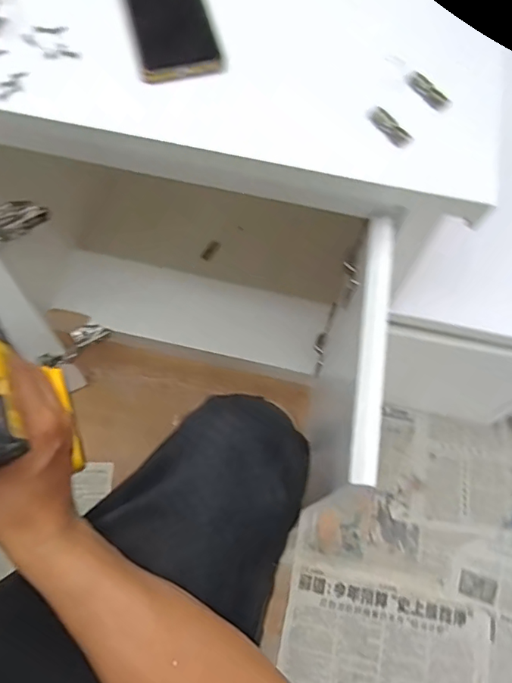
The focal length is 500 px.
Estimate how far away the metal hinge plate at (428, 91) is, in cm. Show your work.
Edges: (408, 73), (446, 108)
Real size ≈ 4.7 cm
Size in pixels = √((446 - 408)² + (108 - 73)²) = 52 px
Depth = focal length · real size / size in pixels = 500 · 4.7 / 52 = 45.2 cm
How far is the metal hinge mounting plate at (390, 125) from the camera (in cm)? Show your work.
Edges: (371, 110), (407, 145)
Real size ≈ 4.5 cm
Size in pixels = √((407 - 371)² + (145 - 110)²) = 50 px
Depth = focal length · real size / size in pixels = 500 · 4.5 / 50 = 45.0 cm
